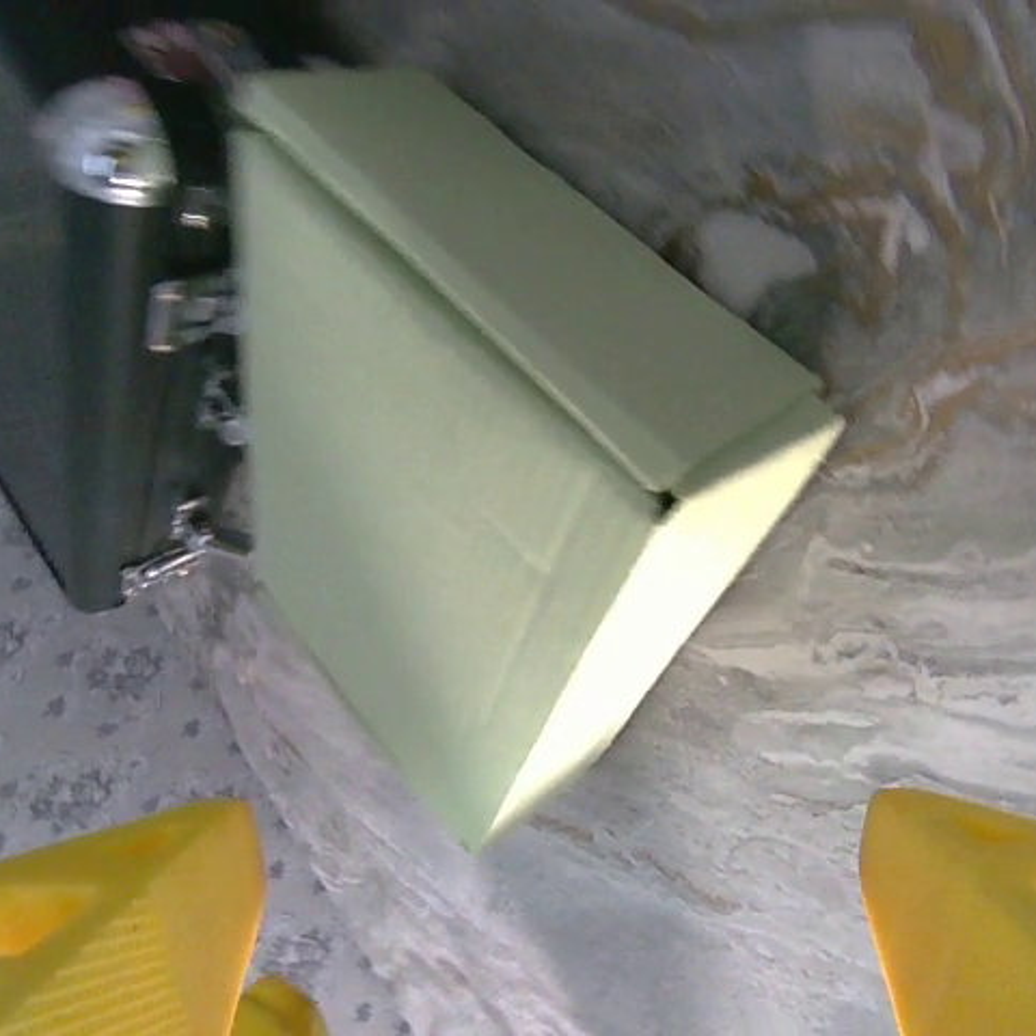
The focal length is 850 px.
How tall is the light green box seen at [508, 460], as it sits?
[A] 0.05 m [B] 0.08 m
A
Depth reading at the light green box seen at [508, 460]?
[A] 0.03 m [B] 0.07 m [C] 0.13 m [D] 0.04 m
C
